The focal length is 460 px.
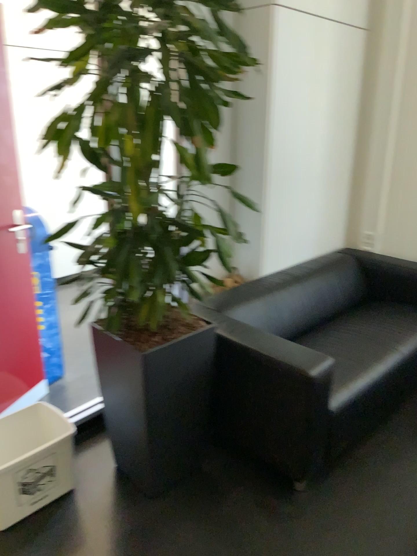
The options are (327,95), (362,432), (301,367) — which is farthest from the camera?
(327,95)

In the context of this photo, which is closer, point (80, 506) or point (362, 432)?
point (80, 506)

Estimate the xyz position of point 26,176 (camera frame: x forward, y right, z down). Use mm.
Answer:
(3977, -1557, -823)

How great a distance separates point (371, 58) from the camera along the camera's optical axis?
3.19 meters

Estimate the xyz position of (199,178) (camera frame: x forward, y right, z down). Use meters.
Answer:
(1.65, -0.03, -0.33)

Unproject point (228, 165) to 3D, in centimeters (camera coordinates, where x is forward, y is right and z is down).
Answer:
(173, 8, -40)

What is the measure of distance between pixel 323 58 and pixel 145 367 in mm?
2156

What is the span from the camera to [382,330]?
2.73 m

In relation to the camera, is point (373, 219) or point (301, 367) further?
point (373, 219)

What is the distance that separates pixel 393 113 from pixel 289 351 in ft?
6.71

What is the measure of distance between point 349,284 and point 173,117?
203cm

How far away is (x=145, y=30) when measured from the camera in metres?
1.54

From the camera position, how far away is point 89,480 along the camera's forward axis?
6.96 feet

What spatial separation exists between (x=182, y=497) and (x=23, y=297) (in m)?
1.28

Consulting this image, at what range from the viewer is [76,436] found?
7.93 feet

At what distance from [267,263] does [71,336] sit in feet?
5.09

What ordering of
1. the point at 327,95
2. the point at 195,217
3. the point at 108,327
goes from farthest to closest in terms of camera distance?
the point at 327,95 → the point at 108,327 → the point at 195,217

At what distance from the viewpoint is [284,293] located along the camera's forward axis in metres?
2.65

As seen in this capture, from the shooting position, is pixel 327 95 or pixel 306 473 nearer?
pixel 306 473

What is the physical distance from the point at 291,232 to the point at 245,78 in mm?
972

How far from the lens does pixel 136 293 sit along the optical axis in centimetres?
173

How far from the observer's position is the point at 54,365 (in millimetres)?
2738

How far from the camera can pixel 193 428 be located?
81.4 inches
